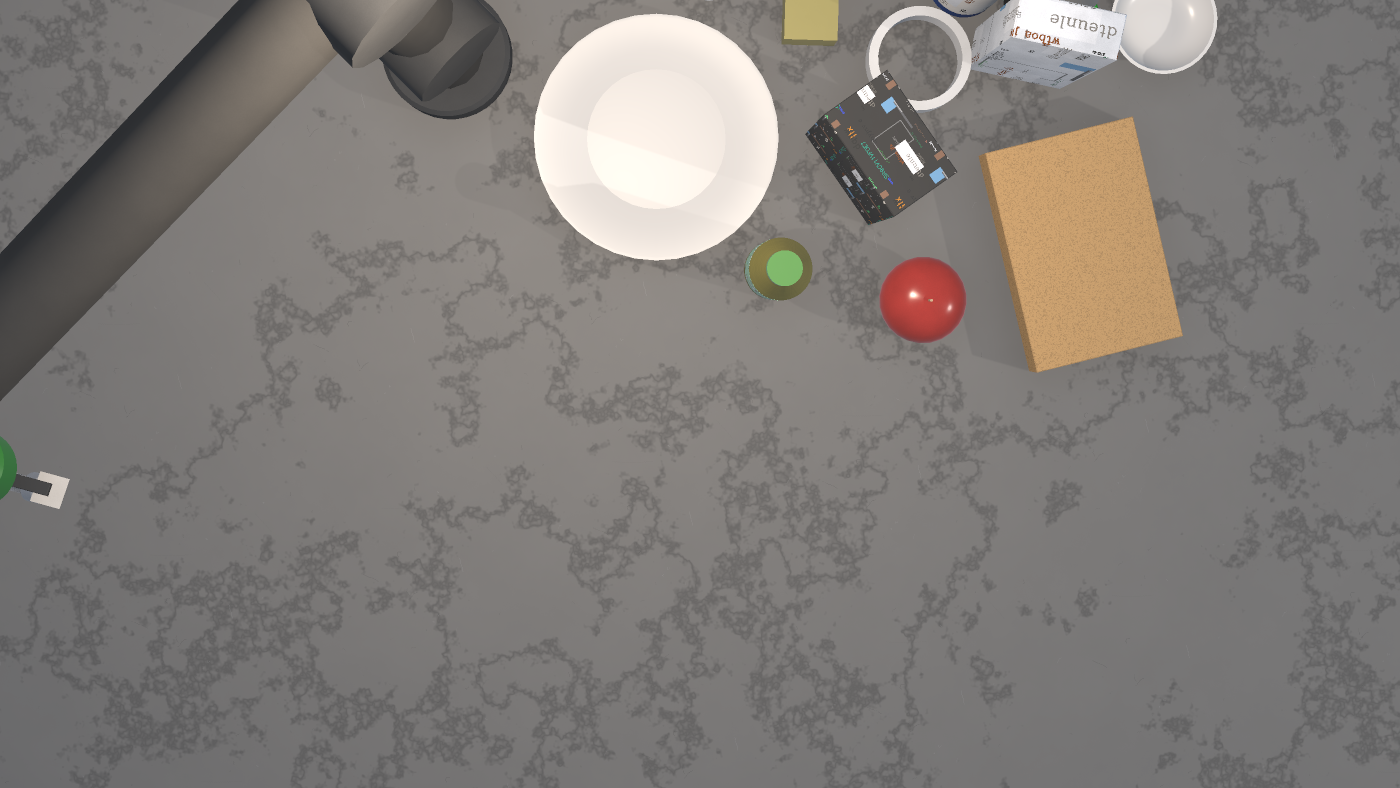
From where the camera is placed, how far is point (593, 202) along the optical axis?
1.45 metres

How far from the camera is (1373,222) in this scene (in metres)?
1.48

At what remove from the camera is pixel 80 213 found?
102.5cm

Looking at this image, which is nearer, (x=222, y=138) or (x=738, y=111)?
(x=222, y=138)

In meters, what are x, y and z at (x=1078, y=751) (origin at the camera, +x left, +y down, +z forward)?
(-0.356, 0.336, 1.505)

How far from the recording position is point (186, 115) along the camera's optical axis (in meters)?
1.00

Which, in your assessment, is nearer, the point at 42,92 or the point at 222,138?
the point at 222,138

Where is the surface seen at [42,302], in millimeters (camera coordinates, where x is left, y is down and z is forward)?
(429, -60, 1044)

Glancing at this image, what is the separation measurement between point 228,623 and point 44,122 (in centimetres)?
48.3

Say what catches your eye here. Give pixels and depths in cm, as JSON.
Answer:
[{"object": "bowl", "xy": [1166, 32], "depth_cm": 146.1}, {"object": "box", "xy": [1047, 41], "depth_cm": 128.0}]

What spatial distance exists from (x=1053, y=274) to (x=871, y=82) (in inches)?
10.69

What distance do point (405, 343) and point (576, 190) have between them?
21.0 centimetres

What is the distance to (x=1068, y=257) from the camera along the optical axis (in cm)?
144.3

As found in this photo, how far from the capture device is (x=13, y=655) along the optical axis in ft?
4.83

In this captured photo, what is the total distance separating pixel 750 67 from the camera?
4.715 feet

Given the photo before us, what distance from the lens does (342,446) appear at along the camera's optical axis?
146.7 cm

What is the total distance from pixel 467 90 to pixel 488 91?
0.061 feet
